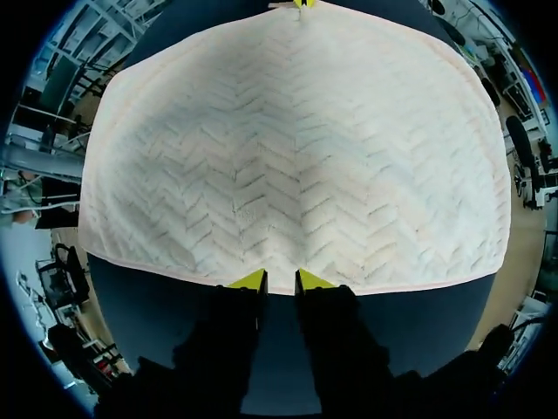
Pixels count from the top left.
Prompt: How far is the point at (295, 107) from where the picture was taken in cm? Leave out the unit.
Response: 14.4

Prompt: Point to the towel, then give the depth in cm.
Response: (297, 147), 14.1 cm

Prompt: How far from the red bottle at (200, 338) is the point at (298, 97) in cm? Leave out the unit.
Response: no red bottle in this image

